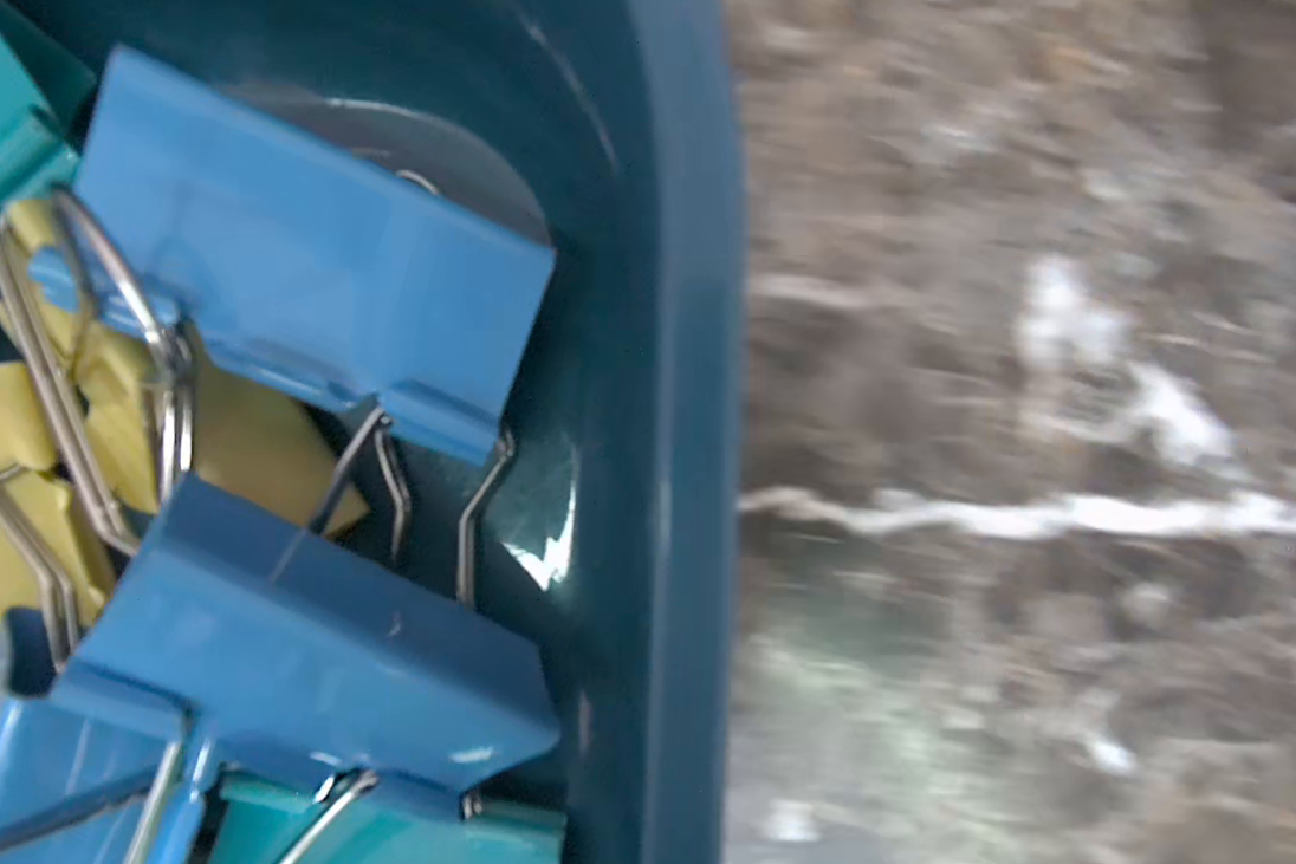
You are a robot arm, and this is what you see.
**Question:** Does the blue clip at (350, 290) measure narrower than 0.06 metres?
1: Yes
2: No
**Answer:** 1

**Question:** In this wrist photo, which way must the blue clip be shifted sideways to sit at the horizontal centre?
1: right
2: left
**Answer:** 1

